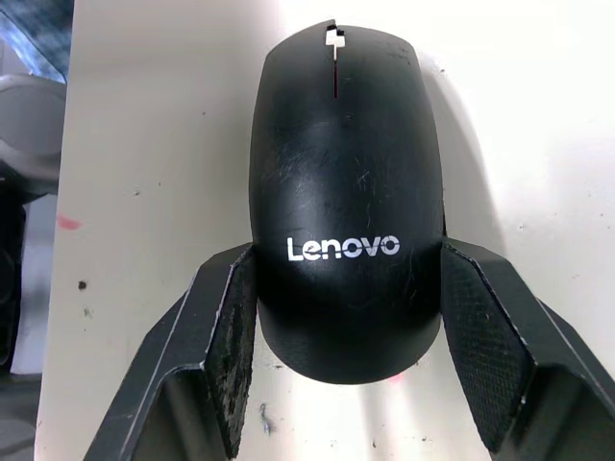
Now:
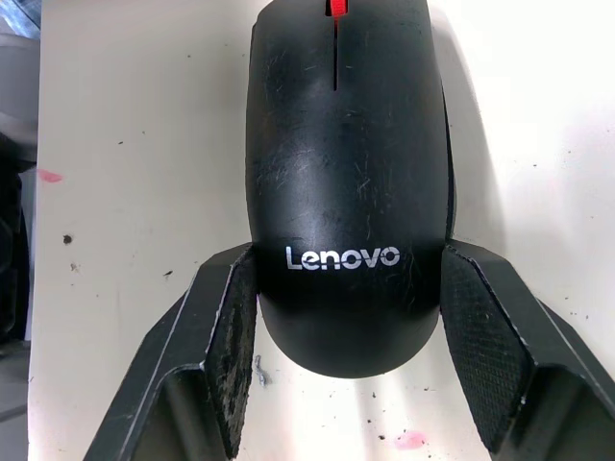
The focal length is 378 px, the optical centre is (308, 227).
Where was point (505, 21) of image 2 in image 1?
[496, 97]
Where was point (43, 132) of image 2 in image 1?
[63, 181]
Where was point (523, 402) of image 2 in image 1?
on the gripper
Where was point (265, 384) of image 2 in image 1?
[270, 433]
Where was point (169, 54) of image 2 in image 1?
[186, 113]
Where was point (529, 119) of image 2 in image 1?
[518, 187]
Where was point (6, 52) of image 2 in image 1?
[21, 90]
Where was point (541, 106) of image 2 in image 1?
[528, 175]
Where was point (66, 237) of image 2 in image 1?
[81, 283]
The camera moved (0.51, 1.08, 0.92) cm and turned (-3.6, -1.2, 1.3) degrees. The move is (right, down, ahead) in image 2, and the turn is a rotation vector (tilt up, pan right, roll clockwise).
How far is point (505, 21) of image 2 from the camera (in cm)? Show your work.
In image 1: (496, 97)
Lens distortion: small
Corrected for the turn = (496, 97) rotated by (3.6, 1.2, -1.3) degrees = (507, 64)
Parallax in y = 64 - 21 = 43 px
Pixels from centre = 64 - 227 = -163 px
Depth = (focal length * move down - pixels from centre * move ahead) / parallax = (378 * 1.08 - (-163) * 0.92) / 43 = (408.24 - (-149.96)) / 43 = 558.2 / 43 = 13.0 cm
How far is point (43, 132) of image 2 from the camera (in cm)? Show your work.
In image 1: (63, 181)
Lens distortion: small
Corrected for the turn = (63, 181) rotated by (3.6, 1.2, -1.3) degrees = (71, 163)
Parallax in y = 163 - 132 = 31 px
Pixels from centre = 163 - 227 = -64 px
Depth = (focal length * move down - pixels from centre * move ahead) / parallax = (378 * 1.08 - (-64) * 0.92) / 31 = (408.24 - (-58.88)) / 31 = 467.12 / 31 = 15.1 cm
